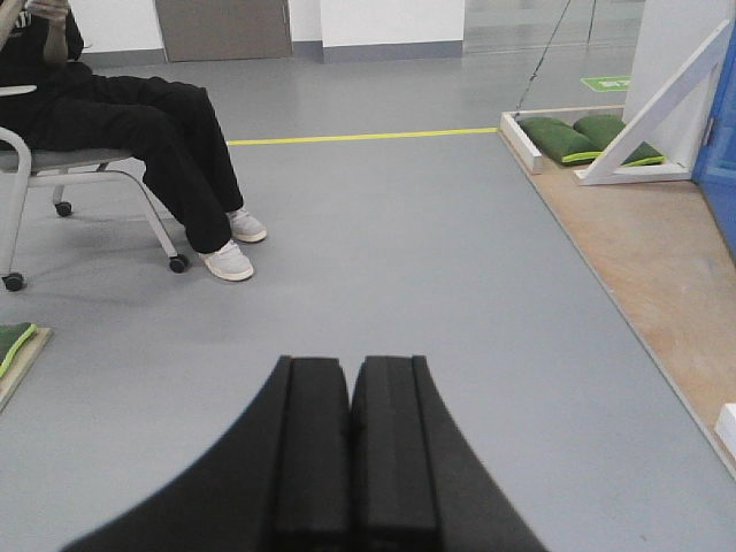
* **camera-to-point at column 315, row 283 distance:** 5.7 ft
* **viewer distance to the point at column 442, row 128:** 9.2 ft
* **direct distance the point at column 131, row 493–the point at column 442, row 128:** 7.2 ft
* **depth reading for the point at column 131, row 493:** 3.7 ft
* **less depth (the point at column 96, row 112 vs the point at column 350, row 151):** the point at column 96, row 112
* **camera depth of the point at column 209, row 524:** 0.3 ft
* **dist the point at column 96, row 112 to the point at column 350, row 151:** 4.3 ft
